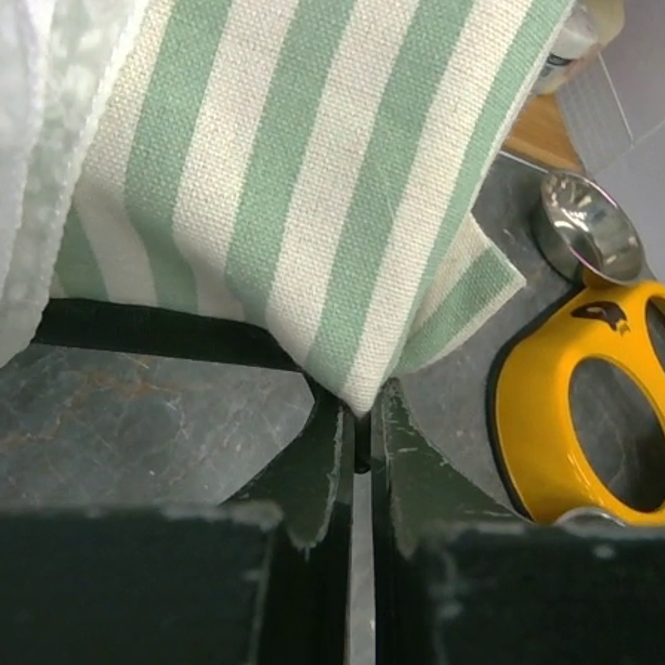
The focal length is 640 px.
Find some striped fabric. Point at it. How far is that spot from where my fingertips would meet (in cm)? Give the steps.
Where the fingertips would meet: pixel (366, 390), depth ≈ 14.9 cm
Striped fabric: pixel (318, 97), depth ≈ 11.8 cm
Forward = object depth - fingertip depth = 11.8 - 14.9 = -3.1 cm
Right of the fingertips ≈ -0.9 cm
Down from the fingertips ≈ -5.8 cm
Straight-line distance = √(forward² + right² + down²) = √((-3.1)² + (-0.9)² + (-5.8)²) = 6.6 cm
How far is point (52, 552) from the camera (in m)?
0.032
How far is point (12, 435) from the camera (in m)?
0.295
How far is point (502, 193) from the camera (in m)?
0.642
